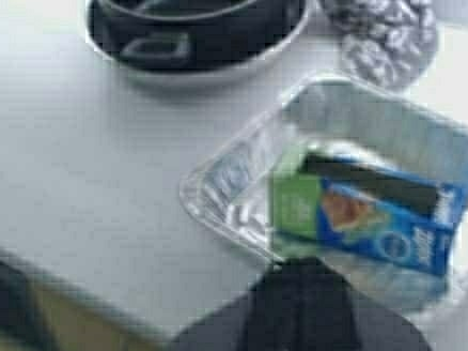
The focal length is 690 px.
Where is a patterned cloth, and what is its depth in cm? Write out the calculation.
Position in the image: (390, 34)
Opposite edges: (342, 44), (436, 44)
Size in the image = 436 − 342 = 94 px
Physical size ≈ 11.6 cm
Distance from the camera = focal length × physical size ÷ size in the image = 690 × 11.6 ÷ 94 = 85.1 cm
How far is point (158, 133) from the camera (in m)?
0.770
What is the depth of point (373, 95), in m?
0.722
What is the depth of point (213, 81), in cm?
75.8
